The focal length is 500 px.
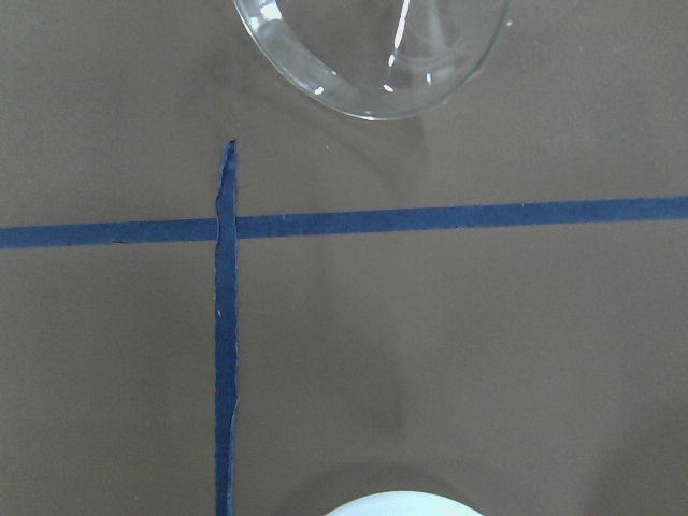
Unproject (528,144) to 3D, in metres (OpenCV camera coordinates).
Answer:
(0.079, -0.049, 0.213)

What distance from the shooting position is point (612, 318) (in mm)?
205

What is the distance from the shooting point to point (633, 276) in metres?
0.21

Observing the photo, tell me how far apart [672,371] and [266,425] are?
0.17 metres

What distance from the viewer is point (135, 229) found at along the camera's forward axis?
21.2 cm

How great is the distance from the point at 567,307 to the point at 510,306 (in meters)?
0.02

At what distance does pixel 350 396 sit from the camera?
0.670ft

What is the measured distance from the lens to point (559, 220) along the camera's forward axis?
0.21 m

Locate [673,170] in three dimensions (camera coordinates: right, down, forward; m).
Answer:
(0.139, -0.038, 0.210)

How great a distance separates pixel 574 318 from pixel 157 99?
0.20 meters

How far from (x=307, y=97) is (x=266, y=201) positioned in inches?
1.95

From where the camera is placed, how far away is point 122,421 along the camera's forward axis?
0.21 metres

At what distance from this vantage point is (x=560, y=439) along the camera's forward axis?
0.659 ft

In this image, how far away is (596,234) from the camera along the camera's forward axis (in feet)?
0.68

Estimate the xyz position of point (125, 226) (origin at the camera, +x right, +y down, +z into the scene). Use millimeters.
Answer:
(-93, -14, 213)

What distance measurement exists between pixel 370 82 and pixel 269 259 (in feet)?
0.29

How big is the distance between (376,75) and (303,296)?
10.1cm

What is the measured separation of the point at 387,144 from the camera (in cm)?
21.5
